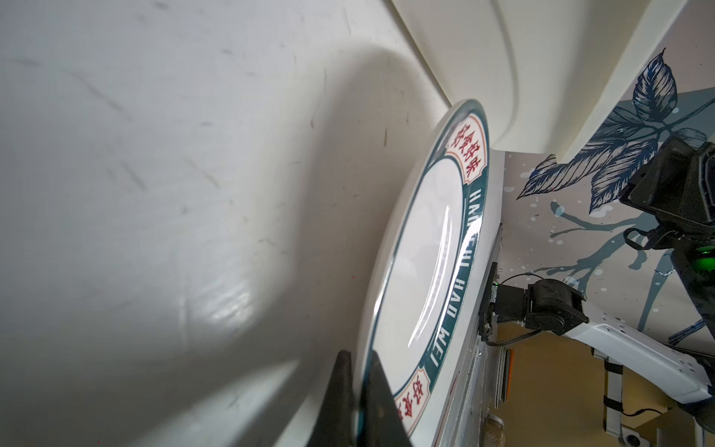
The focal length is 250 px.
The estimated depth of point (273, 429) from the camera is 7.8 cm.
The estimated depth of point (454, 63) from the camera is 12.4 cm.
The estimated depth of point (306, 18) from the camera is 6.9 cm.
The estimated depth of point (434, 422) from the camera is 26.2 cm.
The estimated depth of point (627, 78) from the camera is 10.1 cm.
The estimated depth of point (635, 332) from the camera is 45.5 cm.
